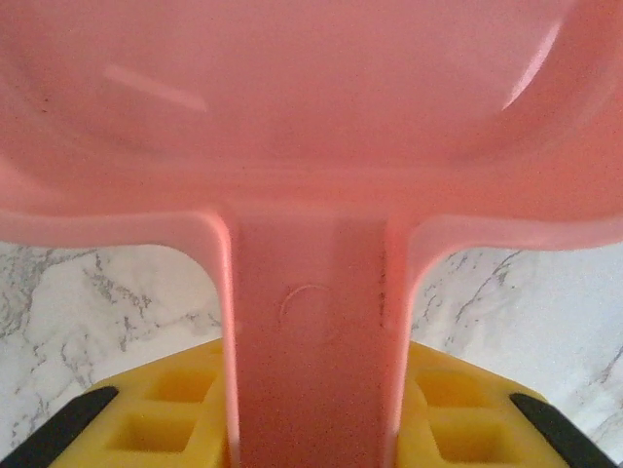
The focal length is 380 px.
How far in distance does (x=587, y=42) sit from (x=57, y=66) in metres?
0.12

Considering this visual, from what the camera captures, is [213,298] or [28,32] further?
[213,298]

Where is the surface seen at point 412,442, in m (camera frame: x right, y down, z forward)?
(0.016, 0.032, 0.057)

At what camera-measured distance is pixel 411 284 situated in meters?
0.06

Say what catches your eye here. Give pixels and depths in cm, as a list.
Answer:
- pan (293,117): 8.6 cm

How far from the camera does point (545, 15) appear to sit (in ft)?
0.27

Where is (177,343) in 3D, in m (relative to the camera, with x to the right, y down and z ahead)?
(-0.039, 0.032, 0.111)

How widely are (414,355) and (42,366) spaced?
0.11m

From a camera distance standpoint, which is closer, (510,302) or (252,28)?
(252,28)

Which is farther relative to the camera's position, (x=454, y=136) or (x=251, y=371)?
(x=454, y=136)

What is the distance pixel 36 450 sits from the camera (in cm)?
5.4

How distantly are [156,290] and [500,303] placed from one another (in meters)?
0.10

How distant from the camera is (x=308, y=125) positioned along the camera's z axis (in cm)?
8.6

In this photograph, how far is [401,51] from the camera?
8.2 cm

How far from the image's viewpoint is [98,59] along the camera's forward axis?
80mm

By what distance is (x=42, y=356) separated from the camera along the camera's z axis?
109 mm

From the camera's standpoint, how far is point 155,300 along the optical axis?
104mm

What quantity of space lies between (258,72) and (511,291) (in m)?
0.09
